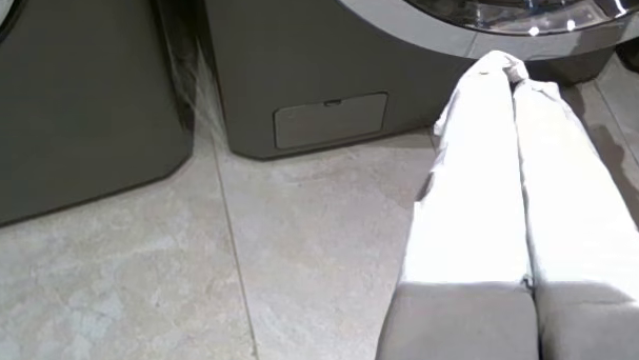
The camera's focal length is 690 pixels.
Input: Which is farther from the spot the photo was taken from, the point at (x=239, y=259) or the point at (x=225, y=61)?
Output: The point at (x=239, y=259)
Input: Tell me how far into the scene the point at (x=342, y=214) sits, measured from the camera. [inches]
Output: 43.5 inches
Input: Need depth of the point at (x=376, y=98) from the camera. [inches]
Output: 40.8 inches
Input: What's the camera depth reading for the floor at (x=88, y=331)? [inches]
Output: 40.5 inches
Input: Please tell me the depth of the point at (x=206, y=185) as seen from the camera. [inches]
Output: 44.5 inches
